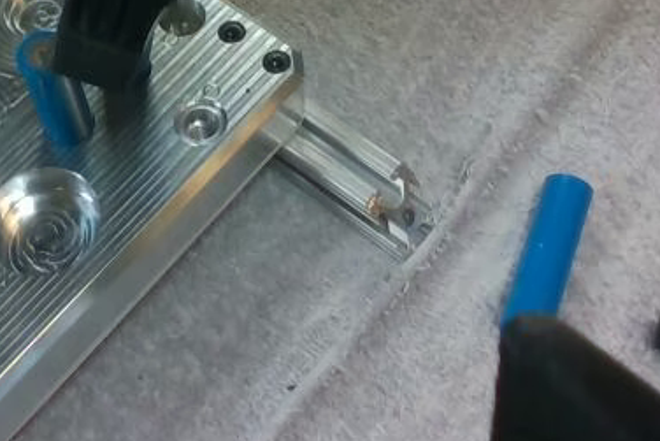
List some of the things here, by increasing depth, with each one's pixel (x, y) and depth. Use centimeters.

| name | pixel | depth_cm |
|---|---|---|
| blue cylinder | [64, 115] | 37.0 |
| blue cylinder | [543, 273] | 38.8 |

